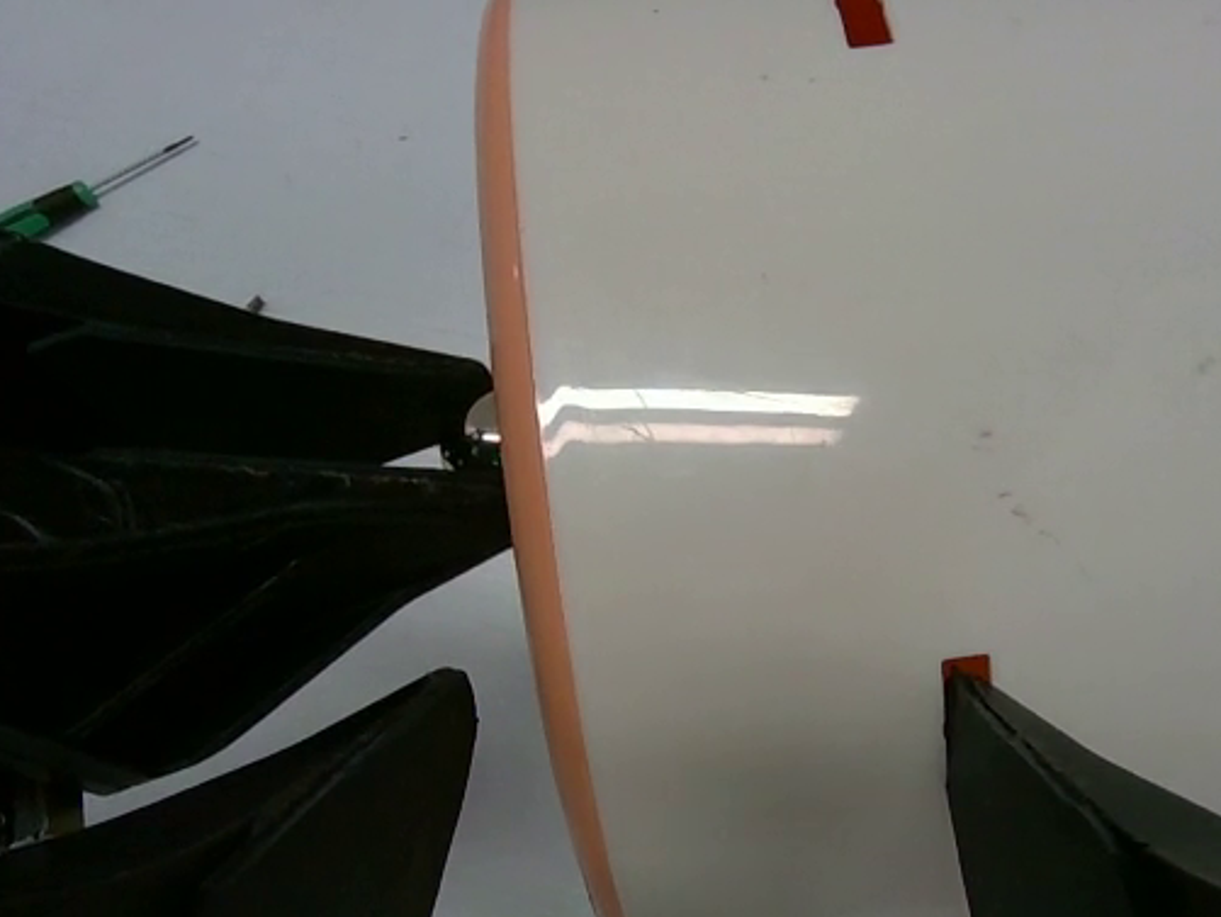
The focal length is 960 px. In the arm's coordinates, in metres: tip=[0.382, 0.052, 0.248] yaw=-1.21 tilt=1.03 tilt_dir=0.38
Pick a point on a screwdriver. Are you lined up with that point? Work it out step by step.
Screwdriver: at (66, 207)
Going straight down, the gripper lands at: (704, 694)
Error right in the picture ≈ -0.290 m
Error up in the picture ≈ 0.206 m
Picture right, in the arm's axes = (cos(yaw), sin(yaw)) = (cos(-1.21), sin(-1.21)) = (0.353, -0.936)
Picture up, in the arm's axes = (-sin(yaw), cos(yaw)) = (0.936, 0.353)
Move = error right * picture right + error up * picture up = -0.290 * (0.353, -0.936) + 0.206 * (0.936, 0.353) = (0.090, 0.344) m
New position = tip + move = (0.382, 0.052) + (0.090, 0.344) = (0.472, 0.396) m
Length of the move = sqrt(0.090^2 + 0.344^2) = 0.356 m
Lined up (within 0.02 m)? 0.356 >= 0.02, so no
